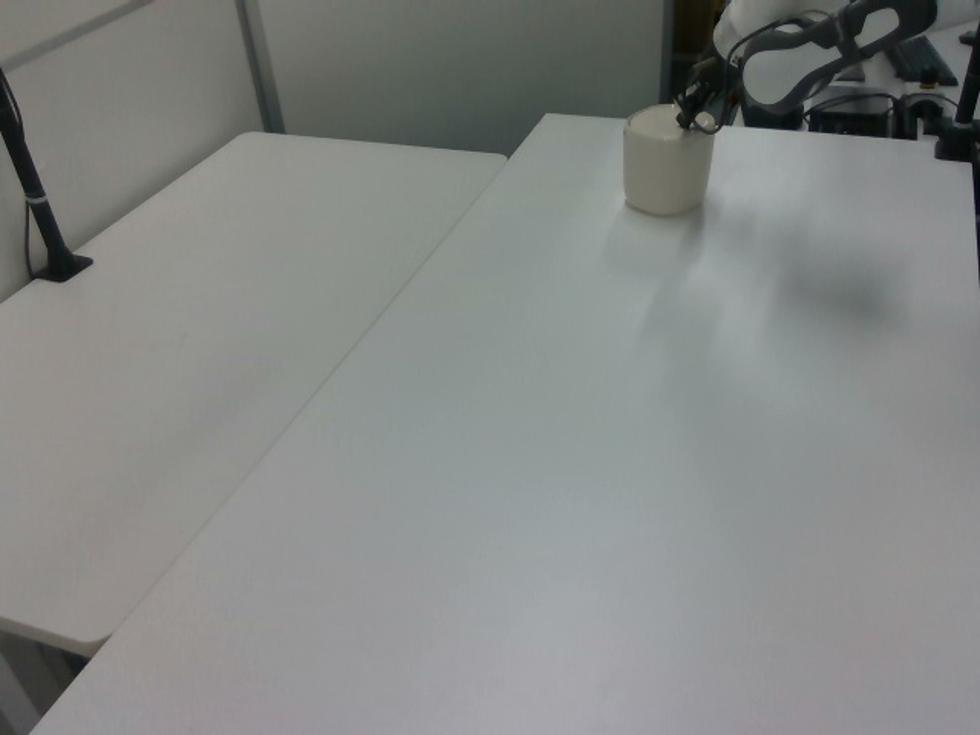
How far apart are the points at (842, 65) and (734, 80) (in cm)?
25.4
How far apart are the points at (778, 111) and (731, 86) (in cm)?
17.7
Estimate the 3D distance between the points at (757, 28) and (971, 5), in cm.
29.4
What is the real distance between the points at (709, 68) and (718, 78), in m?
0.02
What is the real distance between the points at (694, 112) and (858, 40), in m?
0.39
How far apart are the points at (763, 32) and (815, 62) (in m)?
0.15
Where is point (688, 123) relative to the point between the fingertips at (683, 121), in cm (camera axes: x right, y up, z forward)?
0.4, -0.7, -1.6
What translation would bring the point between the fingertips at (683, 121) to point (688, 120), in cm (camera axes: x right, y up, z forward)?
0.3, -0.3, -2.1
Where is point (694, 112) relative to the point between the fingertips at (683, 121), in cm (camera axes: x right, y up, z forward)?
0.6, 0.1, -5.1
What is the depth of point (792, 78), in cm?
113.2
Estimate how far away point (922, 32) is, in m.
1.02
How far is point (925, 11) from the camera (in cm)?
100.0
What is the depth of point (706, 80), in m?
1.35
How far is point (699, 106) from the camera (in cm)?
141.2
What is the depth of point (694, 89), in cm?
137.0
